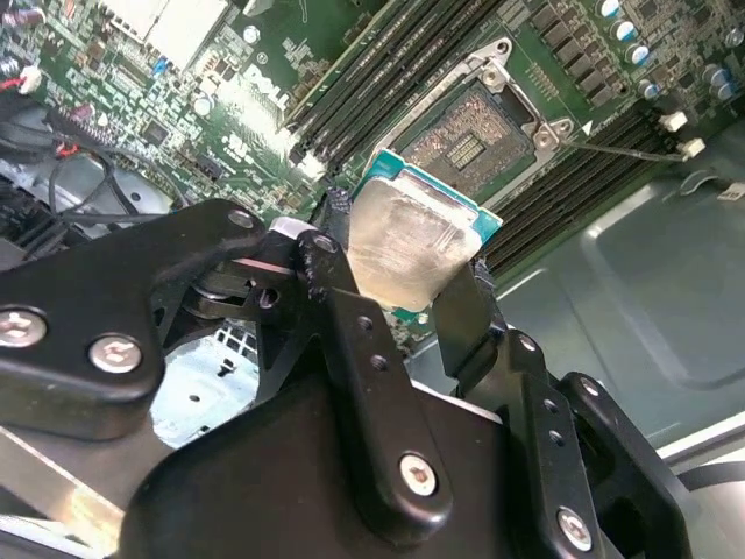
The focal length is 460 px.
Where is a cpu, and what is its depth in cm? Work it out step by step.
Position in the image: (406, 232)
Edge pixels: (351, 205), (456, 270)
Apparent span = sqrt((456 - 351)**2 + (270 - 205)**2) = 123 px
True span ~ 4.0 cm
Depth = focal length * true span / apparent span = 460 * 4.0 / 123 = 15.0 cm
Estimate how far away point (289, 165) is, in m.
0.266
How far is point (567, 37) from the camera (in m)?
0.223
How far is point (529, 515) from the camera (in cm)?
6.7
